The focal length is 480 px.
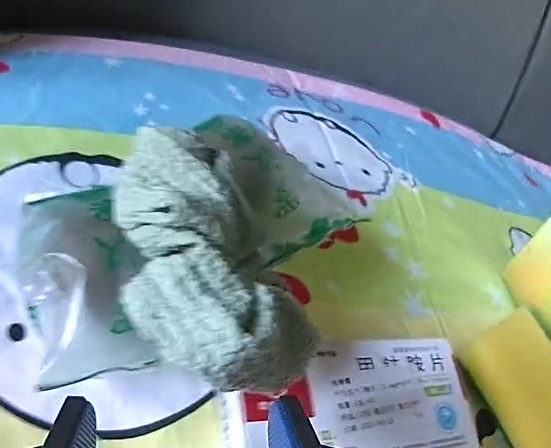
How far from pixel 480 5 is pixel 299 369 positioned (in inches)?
22.14

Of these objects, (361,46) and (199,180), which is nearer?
(199,180)

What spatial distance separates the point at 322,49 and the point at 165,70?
215mm

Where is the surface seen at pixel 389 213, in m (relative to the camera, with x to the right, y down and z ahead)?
(0.076, -0.008, 0.316)

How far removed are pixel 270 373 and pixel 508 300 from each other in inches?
9.79

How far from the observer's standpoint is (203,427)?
166 millimetres

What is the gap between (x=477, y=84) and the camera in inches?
23.04

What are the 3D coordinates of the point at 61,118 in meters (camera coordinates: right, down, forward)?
(-0.124, -0.066, 0.264)

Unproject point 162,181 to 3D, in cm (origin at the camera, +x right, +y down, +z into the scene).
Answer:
(-3.3, -1.3, 13.9)

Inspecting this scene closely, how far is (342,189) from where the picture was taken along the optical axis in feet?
1.035

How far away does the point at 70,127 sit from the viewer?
0.261m

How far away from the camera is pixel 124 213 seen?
0.432 feet

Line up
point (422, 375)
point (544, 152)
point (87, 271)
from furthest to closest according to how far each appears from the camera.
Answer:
1. point (544, 152)
2. point (422, 375)
3. point (87, 271)

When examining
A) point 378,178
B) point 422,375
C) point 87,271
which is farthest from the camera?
point 378,178

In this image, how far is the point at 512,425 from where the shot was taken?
0.211 m

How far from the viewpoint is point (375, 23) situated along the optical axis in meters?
0.503

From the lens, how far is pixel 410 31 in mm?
519

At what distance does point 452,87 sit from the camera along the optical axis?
0.578 metres

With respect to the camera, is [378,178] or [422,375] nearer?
[422,375]

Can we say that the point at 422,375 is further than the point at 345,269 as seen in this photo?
No

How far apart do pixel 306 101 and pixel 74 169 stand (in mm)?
220

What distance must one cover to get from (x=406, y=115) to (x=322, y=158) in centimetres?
17.0

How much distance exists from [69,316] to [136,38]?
332 millimetres
